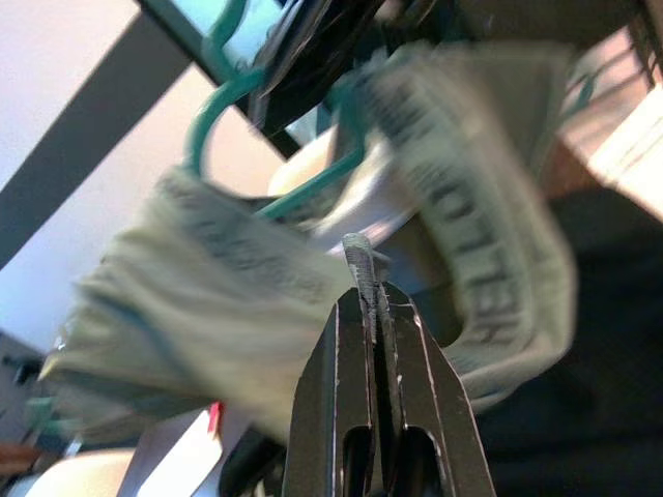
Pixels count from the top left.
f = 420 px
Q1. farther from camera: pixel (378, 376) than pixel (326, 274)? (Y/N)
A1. N.

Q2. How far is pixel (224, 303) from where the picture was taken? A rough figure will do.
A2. 15 cm.

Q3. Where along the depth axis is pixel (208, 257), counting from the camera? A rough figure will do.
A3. 16 cm.

